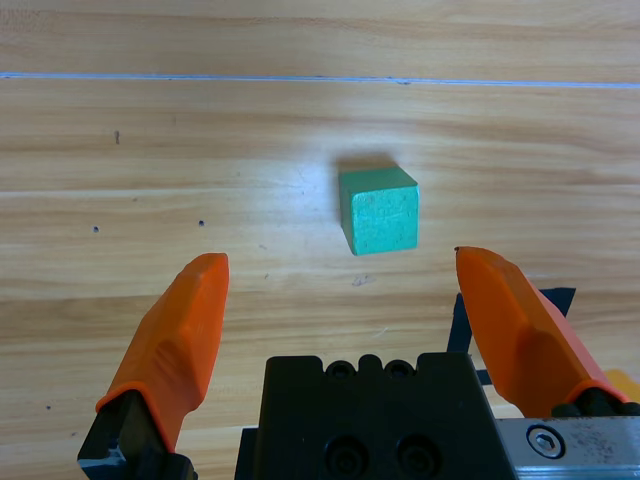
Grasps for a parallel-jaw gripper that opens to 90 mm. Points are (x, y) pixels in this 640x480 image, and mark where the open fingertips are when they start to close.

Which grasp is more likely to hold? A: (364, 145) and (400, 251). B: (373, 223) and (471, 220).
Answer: A

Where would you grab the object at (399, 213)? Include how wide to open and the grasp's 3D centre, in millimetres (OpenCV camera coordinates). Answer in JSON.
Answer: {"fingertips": [[327, 240], [423, 169]], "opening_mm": 76, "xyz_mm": [36, -24, 256]}

